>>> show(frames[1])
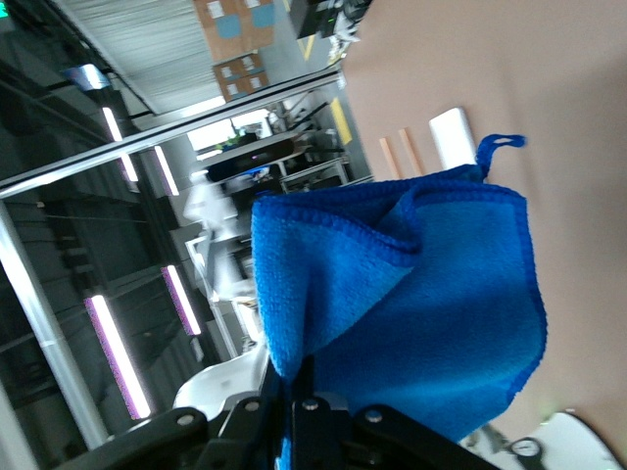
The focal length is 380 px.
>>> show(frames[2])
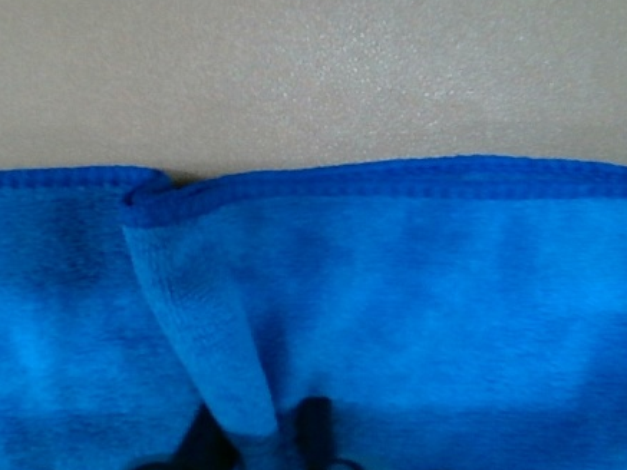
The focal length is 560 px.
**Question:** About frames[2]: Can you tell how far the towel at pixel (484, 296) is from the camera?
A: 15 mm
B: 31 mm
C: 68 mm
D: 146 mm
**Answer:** D: 146 mm

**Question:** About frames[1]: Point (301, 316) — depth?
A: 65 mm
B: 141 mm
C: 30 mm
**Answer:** B: 141 mm

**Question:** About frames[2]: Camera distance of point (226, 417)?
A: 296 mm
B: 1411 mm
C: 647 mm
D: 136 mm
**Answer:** D: 136 mm

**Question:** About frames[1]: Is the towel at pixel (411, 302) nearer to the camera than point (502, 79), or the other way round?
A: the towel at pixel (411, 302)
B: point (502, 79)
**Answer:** A: the towel at pixel (411, 302)

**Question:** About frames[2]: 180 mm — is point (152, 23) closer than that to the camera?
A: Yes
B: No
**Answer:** A: Yes

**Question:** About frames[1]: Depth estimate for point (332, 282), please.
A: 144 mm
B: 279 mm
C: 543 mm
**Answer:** A: 144 mm

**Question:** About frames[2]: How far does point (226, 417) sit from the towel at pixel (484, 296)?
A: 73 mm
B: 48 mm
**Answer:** A: 73 mm

